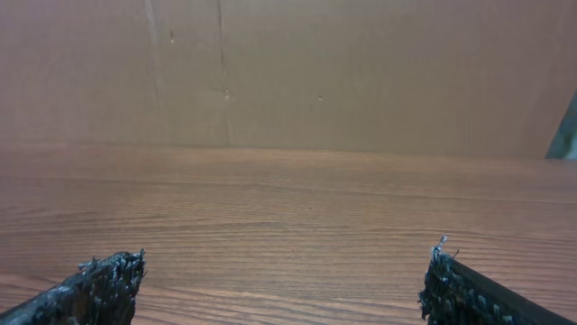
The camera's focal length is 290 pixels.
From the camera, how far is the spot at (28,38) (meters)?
About 0.583 m from the camera.
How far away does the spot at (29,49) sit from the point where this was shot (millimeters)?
Depth: 592 mm.
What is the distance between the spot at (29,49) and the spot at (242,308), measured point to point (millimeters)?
I'd say 680 mm.
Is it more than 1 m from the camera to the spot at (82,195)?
No.
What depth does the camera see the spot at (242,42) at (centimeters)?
Its depth is about 54.9 cm.
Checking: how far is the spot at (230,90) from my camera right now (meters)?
Depth: 0.589 m.
